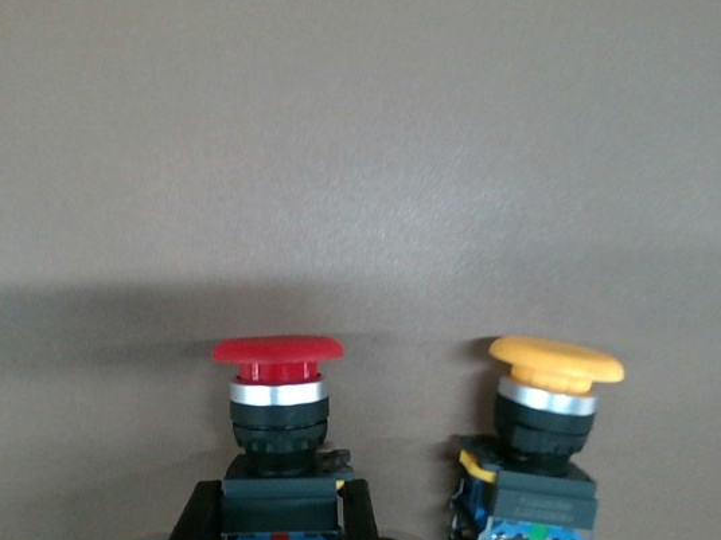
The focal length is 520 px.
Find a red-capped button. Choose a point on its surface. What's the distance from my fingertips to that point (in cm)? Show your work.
Where the fingertips would meet: at (280, 508), depth: about 16.4 cm
Red-capped button: at (283, 357), depth: about 14.8 cm
Ahead = object depth - fingertip depth = 14.8 - 16.4 = -1.6 cm
Right of the fingertips: about 0.2 cm
Down from the fingertips: about -4.9 cm
Distance = sqrt(ahead^2 + right^2 + down^2) = sqrt((-1.6)^2 + 0.2^2 + (-4.9)^2) = 5.2 cm
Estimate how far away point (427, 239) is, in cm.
17.6
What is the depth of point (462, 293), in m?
0.178
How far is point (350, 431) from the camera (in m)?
0.180
